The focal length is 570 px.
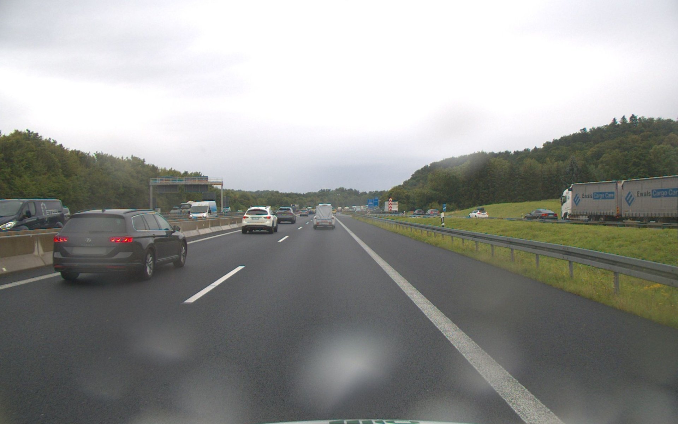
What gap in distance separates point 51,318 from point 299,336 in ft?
12.0

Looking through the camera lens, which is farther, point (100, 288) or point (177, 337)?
point (100, 288)

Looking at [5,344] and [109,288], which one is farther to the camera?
[109,288]

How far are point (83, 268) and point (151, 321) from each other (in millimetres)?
3387

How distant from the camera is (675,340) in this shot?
22.6 feet

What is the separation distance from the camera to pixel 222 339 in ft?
22.3

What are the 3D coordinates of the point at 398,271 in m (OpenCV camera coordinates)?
(1.37, 1.51, 14.42)

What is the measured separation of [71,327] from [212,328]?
1.81 metres

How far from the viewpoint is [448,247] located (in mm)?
23504

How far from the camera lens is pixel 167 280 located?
12.0 meters

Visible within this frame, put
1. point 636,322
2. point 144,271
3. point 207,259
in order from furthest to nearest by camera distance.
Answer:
1. point 207,259
2. point 144,271
3. point 636,322

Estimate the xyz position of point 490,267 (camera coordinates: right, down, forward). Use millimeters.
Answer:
(3982, 1528, 15534)

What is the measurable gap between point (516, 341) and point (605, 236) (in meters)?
16.1

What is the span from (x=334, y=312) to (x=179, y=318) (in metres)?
2.27

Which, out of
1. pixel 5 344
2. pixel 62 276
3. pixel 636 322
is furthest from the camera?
pixel 62 276

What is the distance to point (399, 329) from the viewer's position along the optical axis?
7.26 meters

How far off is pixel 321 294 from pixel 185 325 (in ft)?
10.6

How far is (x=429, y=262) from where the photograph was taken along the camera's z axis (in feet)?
55.6

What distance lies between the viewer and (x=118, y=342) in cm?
647

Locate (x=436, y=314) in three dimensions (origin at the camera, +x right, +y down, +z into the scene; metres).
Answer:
(1.37, 1.50, 8.48)

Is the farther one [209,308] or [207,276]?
[207,276]

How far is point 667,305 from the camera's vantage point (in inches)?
346

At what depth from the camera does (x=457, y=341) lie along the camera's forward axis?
669cm
